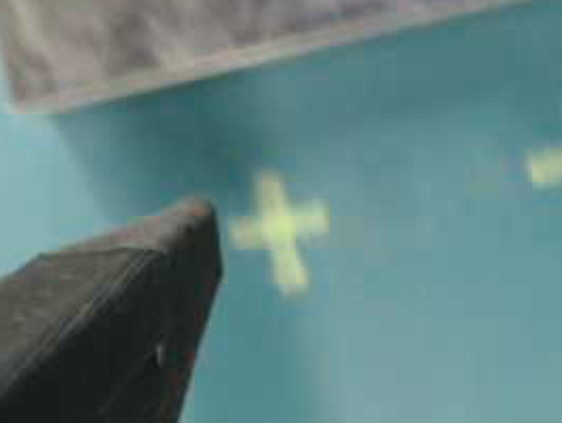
The camera is separated from the spot at x=436, y=157 by 30.9 centimetres.
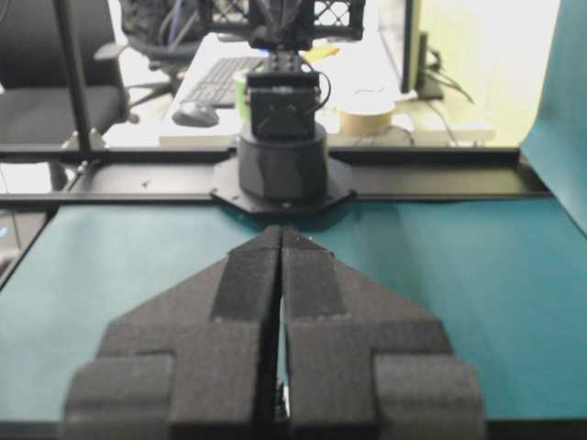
The camera is separated from the spot at x=260, y=207 by 66.4 centimetres.
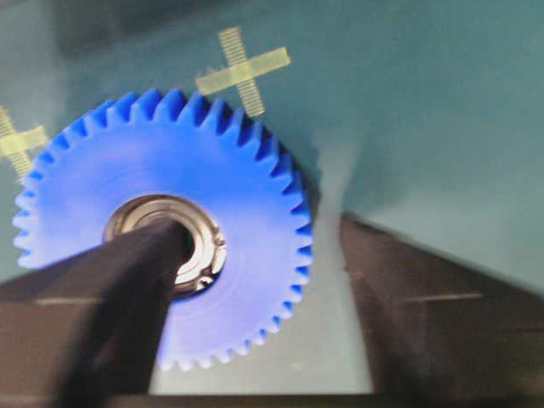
The camera is separated from the large gear at pixel x=214, y=170 by 15.0 centimetres.
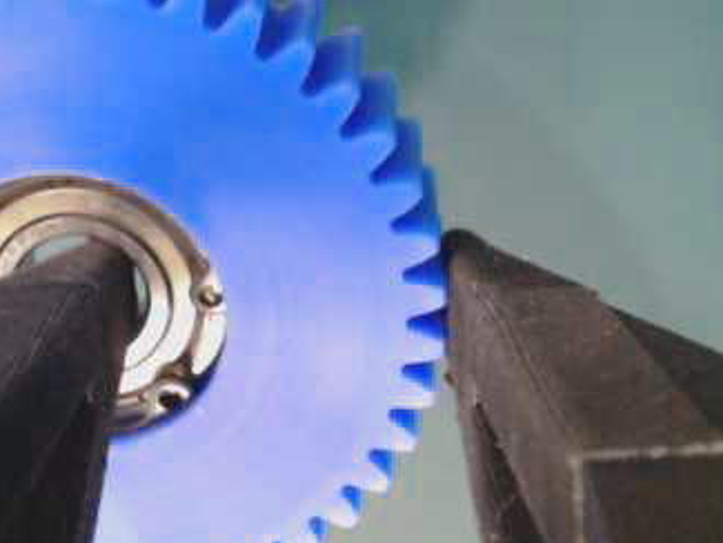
The camera is separated from the large gear at pixel x=294, y=259 by 15.8 centimetres.
